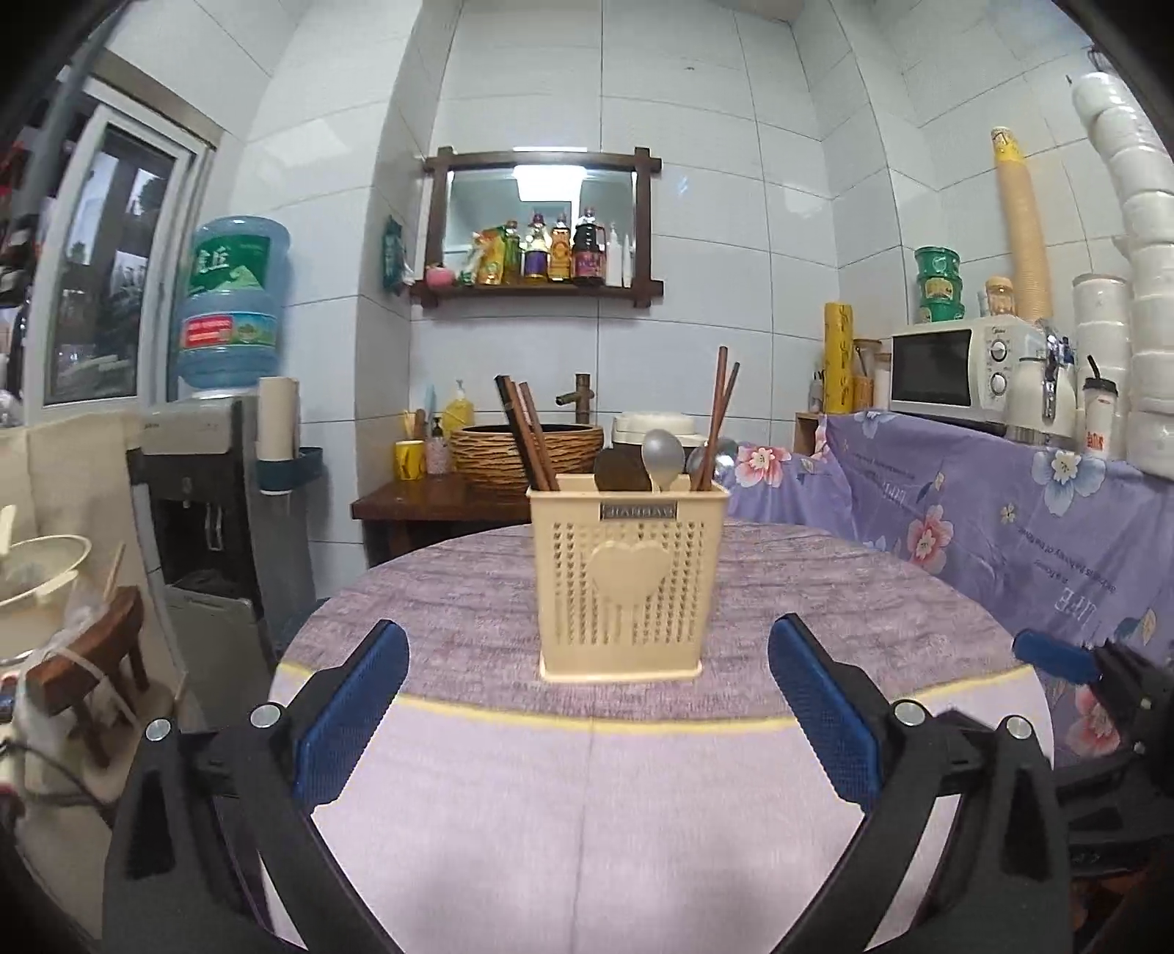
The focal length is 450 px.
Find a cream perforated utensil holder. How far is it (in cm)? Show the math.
Location: (625, 568)
Edges: (536, 578), (714, 578)
Span in the image = 714 - 536 = 178 px
True span ≈ 12.9 cm
Distance = focal length × true span / span in the image = 450 × 12.9 / 178 = 32.6 cm
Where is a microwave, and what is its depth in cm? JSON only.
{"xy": [952, 369], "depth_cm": 78.3}
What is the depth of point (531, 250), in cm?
117.6
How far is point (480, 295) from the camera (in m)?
1.25
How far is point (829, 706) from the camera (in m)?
0.07
